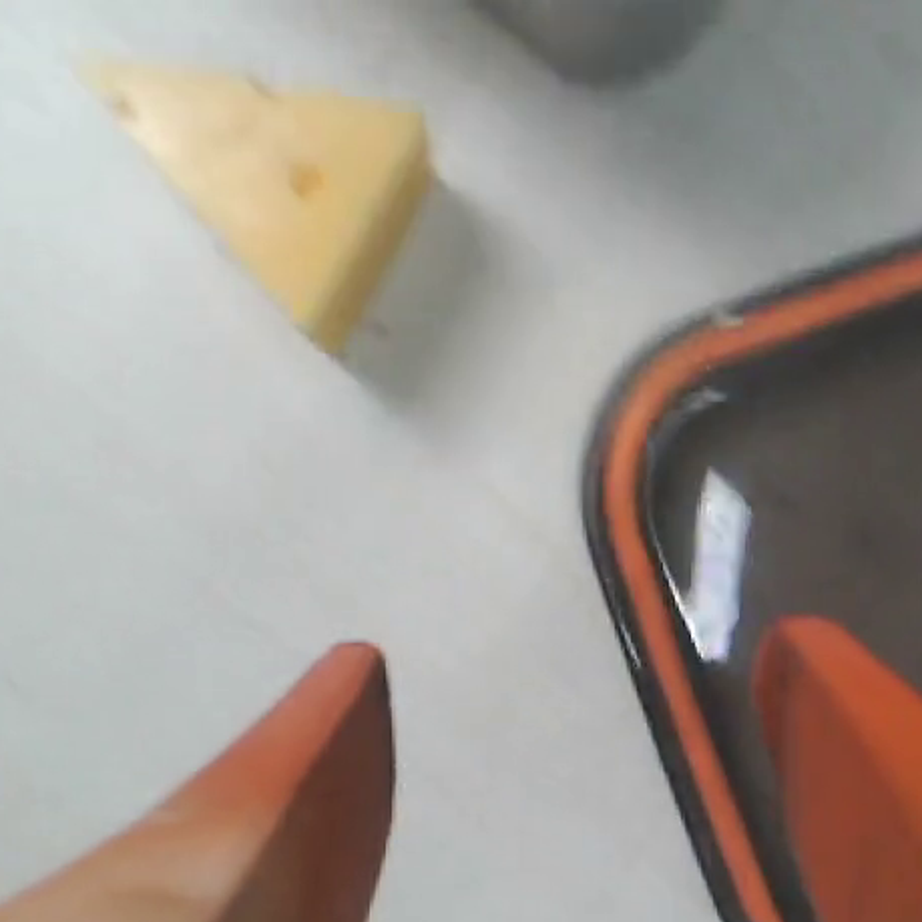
the cheese offset left or right of the fingertips:
5.3cm to the left
the cheese up/down offset (gripper frame):
5.3cm up
the cheese ahead of fingertips along the gripper's pointing direction:
10.0cm
